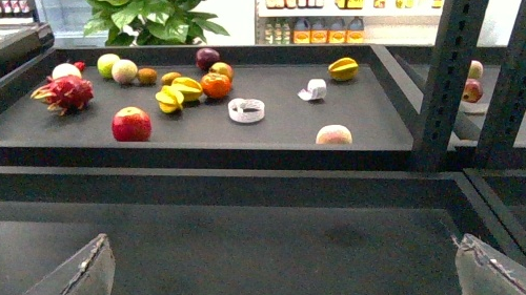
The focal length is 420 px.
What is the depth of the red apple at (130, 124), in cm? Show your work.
True span ≈ 9.5 cm
Opposite edges: (112, 124), (150, 124)
Span in the image = 150 − 112 = 38 px
Distance = focal length × true span ÷ span in the image = 420 × 9.5 ÷ 38 = 105.0 cm
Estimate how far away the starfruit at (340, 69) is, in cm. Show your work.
True span ≈ 9.2 cm
Opposite edges: (328, 69), (358, 69)
Span in the image = 358 − 328 = 30 px
Distance = focal length × true span ÷ span in the image = 420 × 9.2 ÷ 30 = 128.8 cm
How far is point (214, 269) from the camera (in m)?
0.68
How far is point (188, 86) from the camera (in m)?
1.24
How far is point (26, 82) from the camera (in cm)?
136.6
